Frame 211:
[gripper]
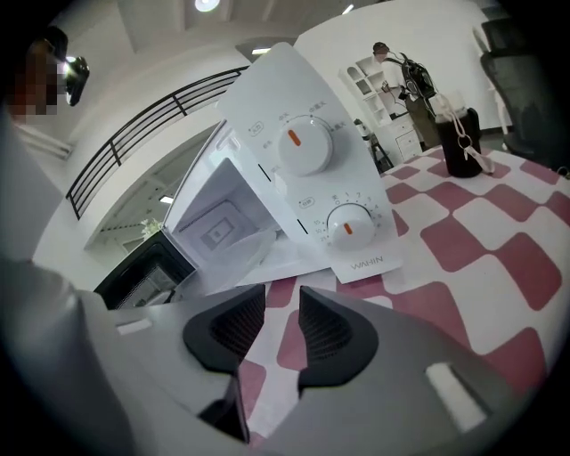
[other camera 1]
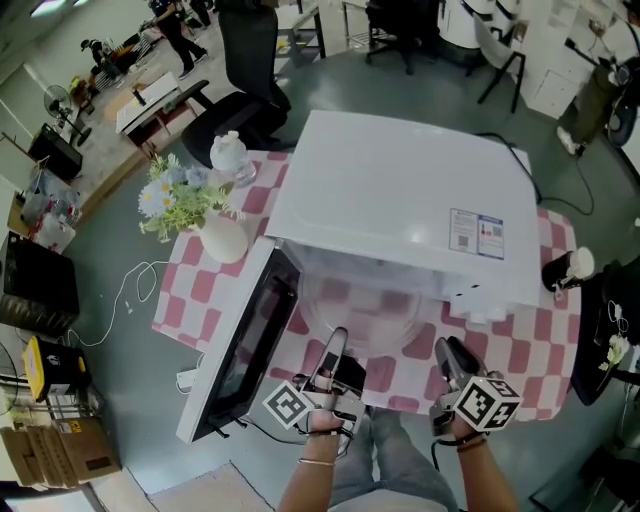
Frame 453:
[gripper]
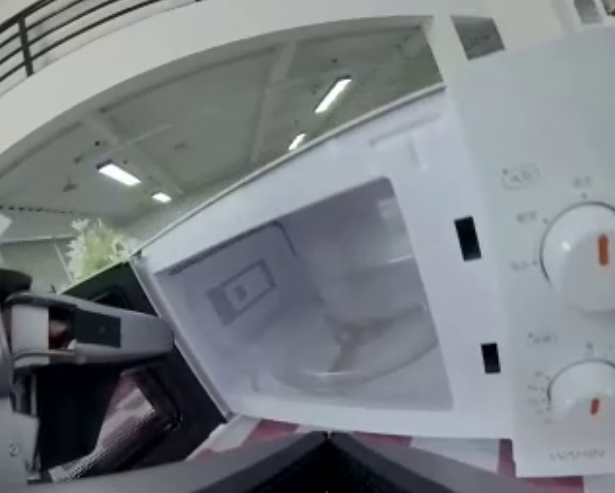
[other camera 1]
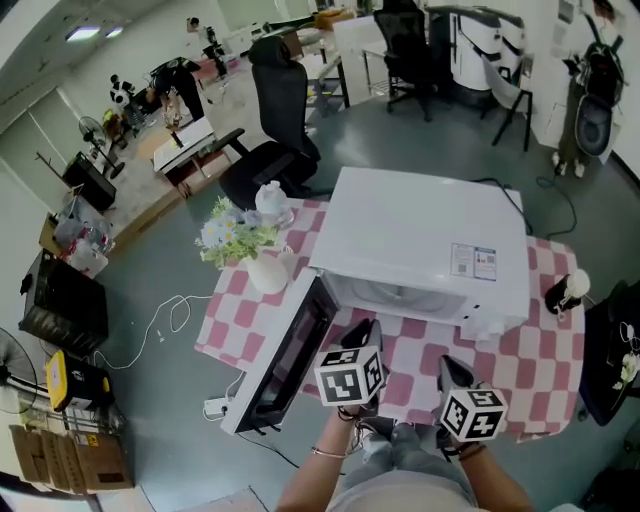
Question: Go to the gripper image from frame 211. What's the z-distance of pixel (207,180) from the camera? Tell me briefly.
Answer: Pixel (207,180) lies at roughly 16.5 centimetres from the camera.

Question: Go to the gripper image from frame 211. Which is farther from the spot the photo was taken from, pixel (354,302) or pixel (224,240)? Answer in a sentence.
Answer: Out of pixel (354,302) and pixel (224,240), the one further from the camera is pixel (224,240).

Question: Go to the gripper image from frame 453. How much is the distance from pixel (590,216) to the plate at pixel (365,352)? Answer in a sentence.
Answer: The 3D distance between pixel (590,216) and the plate at pixel (365,352) comes to 28.1 centimetres.

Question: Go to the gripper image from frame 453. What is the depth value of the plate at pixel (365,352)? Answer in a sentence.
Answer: The camera sees the plate at pixel (365,352) at a depth of 31.9 centimetres.

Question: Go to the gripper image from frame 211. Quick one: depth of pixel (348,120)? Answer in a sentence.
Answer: By my estimate, pixel (348,120) is 7.2 centimetres from the camera.

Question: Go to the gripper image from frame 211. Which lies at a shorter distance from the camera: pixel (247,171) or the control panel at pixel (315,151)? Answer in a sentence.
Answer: From the camera's viewpoint, the closer of pixel (247,171) and the control panel at pixel (315,151) is the control panel at pixel (315,151).

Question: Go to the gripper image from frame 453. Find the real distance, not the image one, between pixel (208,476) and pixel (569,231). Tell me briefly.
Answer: The straight-line distance between pixel (208,476) and pixel (569,231) is 14.1 centimetres.

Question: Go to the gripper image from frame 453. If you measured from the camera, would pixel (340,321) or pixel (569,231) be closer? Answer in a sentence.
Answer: When pixel (340,321) and pixel (569,231) are compared by distance to the camera, the closer is pixel (569,231).

